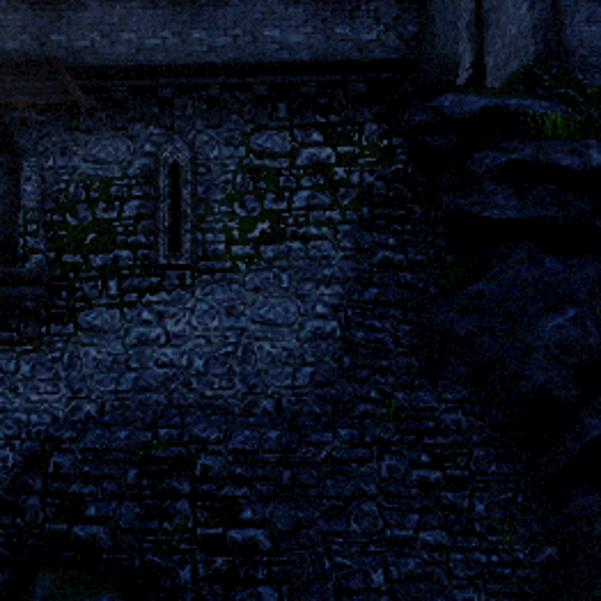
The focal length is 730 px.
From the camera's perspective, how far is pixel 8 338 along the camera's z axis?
1439 cm

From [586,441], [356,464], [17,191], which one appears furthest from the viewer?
[17,191]

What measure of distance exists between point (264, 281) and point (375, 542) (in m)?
5.34

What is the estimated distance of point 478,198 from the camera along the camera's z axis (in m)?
14.3

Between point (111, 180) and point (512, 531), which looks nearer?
point (512, 531)

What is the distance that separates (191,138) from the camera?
15.2 meters

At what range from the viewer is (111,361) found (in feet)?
47.5

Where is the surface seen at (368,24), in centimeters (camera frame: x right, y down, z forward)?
(134, -575, 1532)

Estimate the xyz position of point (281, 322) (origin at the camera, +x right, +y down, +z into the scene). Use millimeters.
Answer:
(-459, 428, 14816)

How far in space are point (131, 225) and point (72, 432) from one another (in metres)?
4.32

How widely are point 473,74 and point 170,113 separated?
9.12 m

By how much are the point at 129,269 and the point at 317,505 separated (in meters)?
5.90

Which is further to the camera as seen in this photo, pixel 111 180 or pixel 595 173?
pixel 111 180

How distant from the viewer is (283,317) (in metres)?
14.8

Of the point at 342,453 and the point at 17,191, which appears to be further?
the point at 17,191

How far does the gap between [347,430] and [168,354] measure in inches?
149

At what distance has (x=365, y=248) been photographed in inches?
591

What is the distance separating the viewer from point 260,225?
15.0 meters

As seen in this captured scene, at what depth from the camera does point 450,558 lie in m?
13.7

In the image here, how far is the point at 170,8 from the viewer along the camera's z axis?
15091 millimetres

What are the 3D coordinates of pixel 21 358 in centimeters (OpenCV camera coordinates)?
(-569, 119, 1436)

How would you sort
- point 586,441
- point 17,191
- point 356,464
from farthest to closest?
point 17,191 > point 356,464 > point 586,441

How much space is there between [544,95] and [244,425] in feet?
28.6
